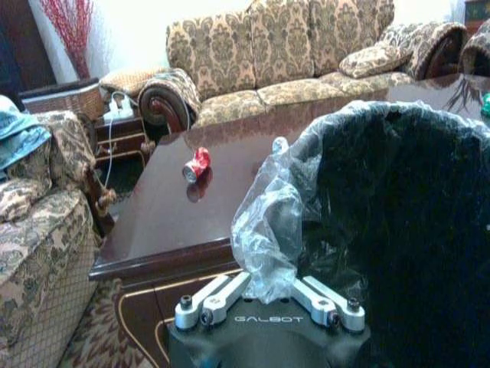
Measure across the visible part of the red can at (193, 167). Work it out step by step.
Actual size ≈ 12.1 cm
Endpoints: (185, 177), (208, 152)
Apparent size = √((208 − 185)² + (177 − 152)²) = 34 px
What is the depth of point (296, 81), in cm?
203.0
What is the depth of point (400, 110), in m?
0.197
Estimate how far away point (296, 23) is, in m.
2.097
